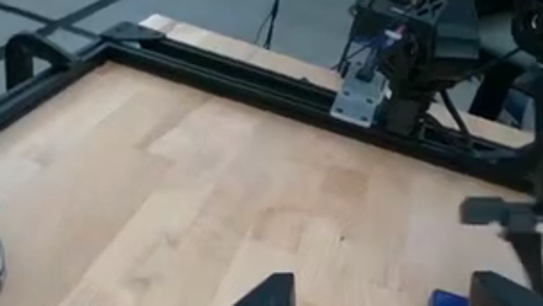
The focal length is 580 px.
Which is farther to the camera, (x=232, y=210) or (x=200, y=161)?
(x=200, y=161)

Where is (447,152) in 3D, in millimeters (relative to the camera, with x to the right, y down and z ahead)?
(210, -1, 671)

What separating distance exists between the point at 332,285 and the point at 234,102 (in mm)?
303

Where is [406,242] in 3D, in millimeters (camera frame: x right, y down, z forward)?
(130, 86, 539)

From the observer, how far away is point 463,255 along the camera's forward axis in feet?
1.770

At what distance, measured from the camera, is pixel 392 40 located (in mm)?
649

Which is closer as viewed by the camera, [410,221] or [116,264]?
[116,264]

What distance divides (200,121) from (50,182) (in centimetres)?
18.5

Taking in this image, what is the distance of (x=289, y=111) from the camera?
2.288 feet

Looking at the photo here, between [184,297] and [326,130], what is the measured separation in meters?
0.319

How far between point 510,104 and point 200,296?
2.292 feet

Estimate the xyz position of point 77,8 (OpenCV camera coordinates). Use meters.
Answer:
(-0.959, -0.719, 3.032)

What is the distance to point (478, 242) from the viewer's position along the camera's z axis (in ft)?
1.839

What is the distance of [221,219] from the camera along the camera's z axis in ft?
1.703

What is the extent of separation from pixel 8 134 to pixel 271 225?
262 mm

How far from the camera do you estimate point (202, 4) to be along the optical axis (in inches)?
135.14

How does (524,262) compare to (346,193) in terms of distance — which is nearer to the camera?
(524,262)

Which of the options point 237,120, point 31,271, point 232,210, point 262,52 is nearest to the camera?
point 31,271

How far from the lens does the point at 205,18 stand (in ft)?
10.709

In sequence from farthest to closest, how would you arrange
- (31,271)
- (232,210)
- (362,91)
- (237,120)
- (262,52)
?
1. (262,52)
2. (362,91)
3. (237,120)
4. (232,210)
5. (31,271)

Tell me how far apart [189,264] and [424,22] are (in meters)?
0.354

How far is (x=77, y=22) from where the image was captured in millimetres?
2899

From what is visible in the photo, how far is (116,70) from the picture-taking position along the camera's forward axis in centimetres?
71.4
